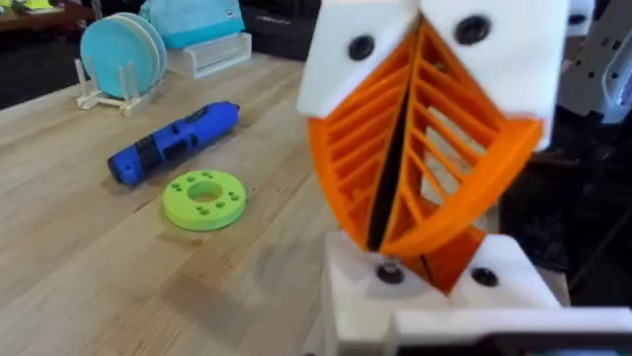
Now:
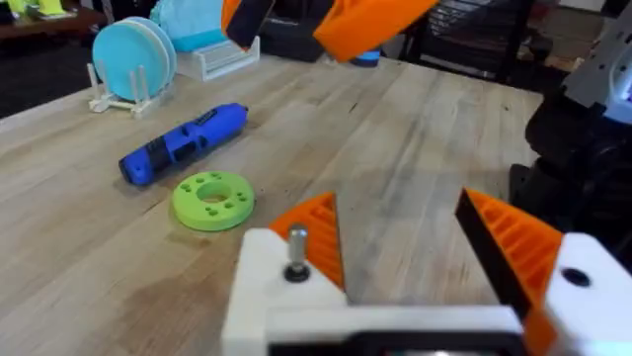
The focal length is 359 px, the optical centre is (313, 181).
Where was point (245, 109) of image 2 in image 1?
[236, 107]
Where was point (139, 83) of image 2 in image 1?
[129, 80]
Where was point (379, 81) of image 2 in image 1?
hidden
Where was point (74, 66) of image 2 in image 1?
[61, 62]
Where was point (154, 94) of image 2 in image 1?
[144, 91]
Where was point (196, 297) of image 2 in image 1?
[187, 297]
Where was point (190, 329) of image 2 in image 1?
[181, 330]
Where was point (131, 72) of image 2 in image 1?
[121, 69]
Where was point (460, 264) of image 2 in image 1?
hidden
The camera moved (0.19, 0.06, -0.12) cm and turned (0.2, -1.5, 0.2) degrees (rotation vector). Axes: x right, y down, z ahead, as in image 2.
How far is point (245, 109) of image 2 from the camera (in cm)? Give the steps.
In image 1: (236, 107)
Lens distortion: small
Without the rotation = (236, 107) rotated by (-0.2, 1.5, -0.2) degrees = (246, 109)
Shift in x = 246 - 245 = 1 px, too small to triangulate
Depth ~ 55.1 cm
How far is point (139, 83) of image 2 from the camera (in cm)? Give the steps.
In image 1: (129, 80)
Lens distortion: small
Without the rotation = (129, 80) rotated by (-0.2, 1.5, -0.2) degrees = (141, 83)
Shift in x = 141 - 139 = 2 px, too small to triangulate
Depth ~ 56.5 cm
